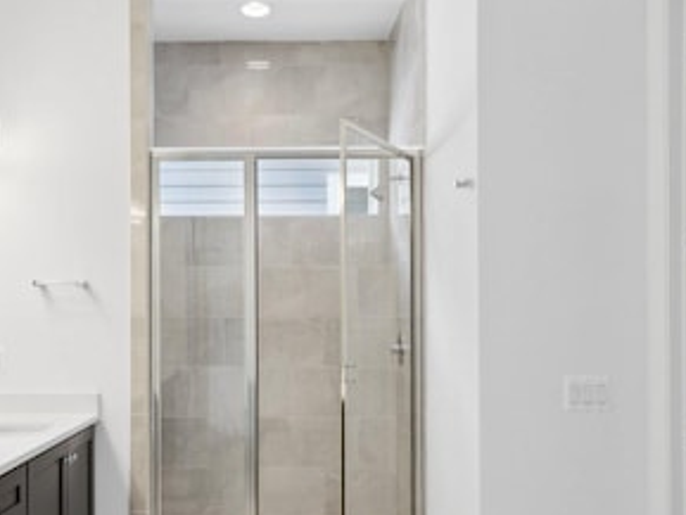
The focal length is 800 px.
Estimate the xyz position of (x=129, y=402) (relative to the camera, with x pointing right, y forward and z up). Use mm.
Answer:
(-970, 3521, -656)

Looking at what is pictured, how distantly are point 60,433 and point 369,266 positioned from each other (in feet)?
4.77

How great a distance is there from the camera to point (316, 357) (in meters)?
3.88

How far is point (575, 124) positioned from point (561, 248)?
0.41 meters

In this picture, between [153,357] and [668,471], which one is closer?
[668,471]

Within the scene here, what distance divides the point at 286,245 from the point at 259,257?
14 centimetres

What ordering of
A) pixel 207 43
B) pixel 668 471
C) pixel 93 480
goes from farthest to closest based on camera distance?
pixel 207 43 > pixel 93 480 > pixel 668 471

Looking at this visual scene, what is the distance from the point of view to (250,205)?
3781 millimetres

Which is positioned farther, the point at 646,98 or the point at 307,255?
the point at 307,255

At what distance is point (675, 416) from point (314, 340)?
69.1 inches

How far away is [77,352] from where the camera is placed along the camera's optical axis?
3.52m

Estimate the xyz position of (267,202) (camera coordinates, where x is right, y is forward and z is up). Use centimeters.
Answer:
(-37, 381, 25)

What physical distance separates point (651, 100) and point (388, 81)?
226 centimetres

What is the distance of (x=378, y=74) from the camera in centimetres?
485

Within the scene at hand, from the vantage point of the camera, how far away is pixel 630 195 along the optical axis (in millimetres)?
2755

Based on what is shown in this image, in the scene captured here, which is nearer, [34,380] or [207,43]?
[34,380]

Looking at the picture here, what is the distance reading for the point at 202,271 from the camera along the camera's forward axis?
3712 millimetres

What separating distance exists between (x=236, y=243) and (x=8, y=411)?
1.29 m

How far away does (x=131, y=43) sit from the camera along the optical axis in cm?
366

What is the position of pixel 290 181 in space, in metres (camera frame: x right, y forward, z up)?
(-0.26, 3.84, 0.35)

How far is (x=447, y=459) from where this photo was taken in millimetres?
3198

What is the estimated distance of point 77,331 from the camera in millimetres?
3528

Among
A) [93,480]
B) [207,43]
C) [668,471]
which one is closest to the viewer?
[668,471]
